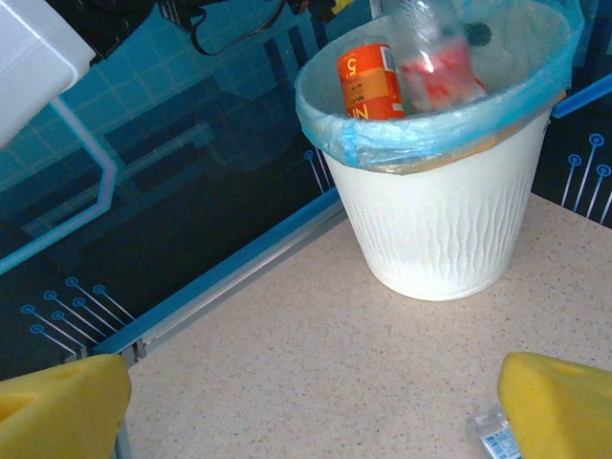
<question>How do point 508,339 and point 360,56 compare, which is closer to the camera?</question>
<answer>point 360,56</answer>
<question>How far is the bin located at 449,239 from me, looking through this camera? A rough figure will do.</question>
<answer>409 millimeters</answer>
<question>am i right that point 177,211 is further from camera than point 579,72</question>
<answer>yes</answer>
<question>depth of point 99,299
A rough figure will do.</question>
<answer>626 millimeters</answer>
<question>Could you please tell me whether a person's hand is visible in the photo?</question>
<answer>No, there is no person's hand visible in the photo.</answer>
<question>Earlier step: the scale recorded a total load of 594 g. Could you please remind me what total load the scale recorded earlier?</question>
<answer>The scale recorded a total load of 594 g.</answer>
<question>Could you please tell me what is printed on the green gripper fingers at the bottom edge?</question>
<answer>The gripper fingers at the bottom edge are yellow rather than green, and no printing can be seen on them.</answer>
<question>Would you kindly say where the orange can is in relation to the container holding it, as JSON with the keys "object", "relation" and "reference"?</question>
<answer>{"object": "orange can", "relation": "in", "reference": "white bin"}</answer>
